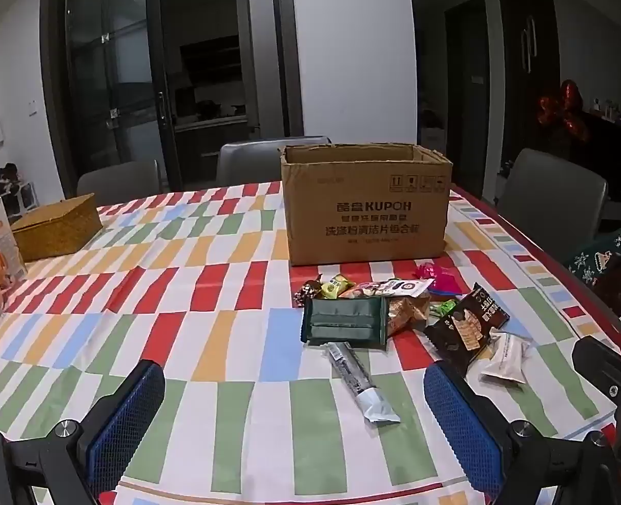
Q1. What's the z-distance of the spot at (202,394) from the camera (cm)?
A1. 26.2 centimetres from the camera.

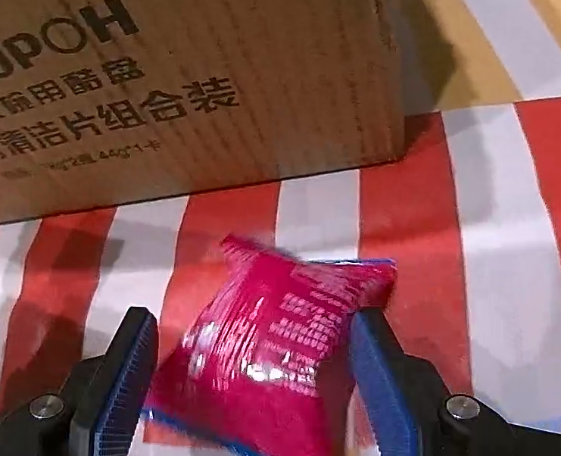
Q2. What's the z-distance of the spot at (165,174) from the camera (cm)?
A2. 16.7 centimetres from the camera.

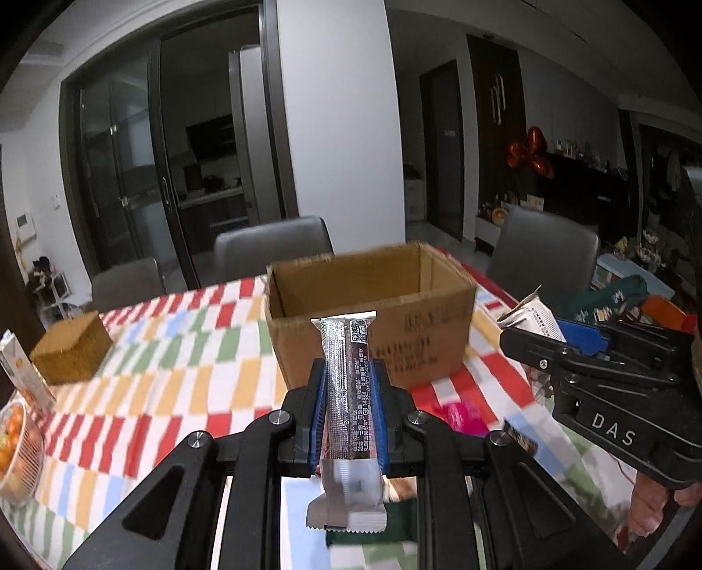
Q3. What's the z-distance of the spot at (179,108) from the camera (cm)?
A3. 233.2 centimetres from the camera.

